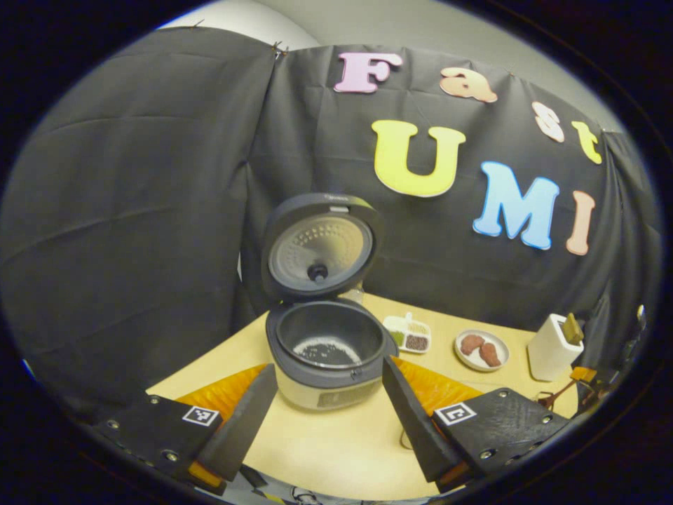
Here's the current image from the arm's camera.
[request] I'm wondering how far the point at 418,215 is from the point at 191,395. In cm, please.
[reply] That's roughly 90.2 centimeters.
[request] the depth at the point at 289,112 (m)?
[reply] Roughly 0.878 meters.
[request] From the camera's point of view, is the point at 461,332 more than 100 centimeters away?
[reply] no
